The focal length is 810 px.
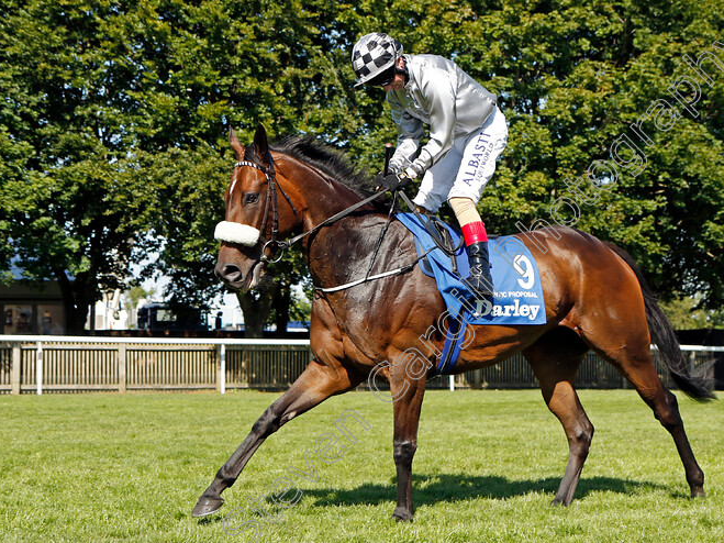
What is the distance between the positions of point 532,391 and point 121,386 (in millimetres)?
10666

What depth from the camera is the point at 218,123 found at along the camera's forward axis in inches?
865

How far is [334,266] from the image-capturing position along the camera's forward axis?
5582 mm

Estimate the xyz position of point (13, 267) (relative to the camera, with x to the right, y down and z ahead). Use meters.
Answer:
(-10.43, -0.12, 24.70)

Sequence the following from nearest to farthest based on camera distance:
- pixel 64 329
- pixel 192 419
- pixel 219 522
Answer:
pixel 219 522
pixel 192 419
pixel 64 329

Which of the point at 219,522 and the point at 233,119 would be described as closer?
the point at 219,522

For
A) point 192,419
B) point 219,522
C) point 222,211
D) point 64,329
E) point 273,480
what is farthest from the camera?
point 64,329

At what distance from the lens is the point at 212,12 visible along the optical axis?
68.9ft

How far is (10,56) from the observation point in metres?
20.8

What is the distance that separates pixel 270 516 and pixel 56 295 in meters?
25.0

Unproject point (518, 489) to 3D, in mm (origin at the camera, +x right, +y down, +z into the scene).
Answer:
(1311, 1832, 6801)

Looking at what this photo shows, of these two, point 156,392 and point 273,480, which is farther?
point 156,392

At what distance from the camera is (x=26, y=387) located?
19.3 meters

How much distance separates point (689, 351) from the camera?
77.2ft

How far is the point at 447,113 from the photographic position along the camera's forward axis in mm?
5544

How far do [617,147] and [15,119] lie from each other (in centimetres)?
1500

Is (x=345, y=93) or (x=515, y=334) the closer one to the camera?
(x=515, y=334)

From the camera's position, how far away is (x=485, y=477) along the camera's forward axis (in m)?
7.46

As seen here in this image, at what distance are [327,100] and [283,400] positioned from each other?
58.4ft

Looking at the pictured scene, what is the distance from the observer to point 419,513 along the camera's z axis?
562cm

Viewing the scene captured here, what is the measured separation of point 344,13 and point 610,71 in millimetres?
7335

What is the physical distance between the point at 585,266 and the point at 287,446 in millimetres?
4465

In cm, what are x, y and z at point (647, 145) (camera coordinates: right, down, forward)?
(709, -312, 2001)
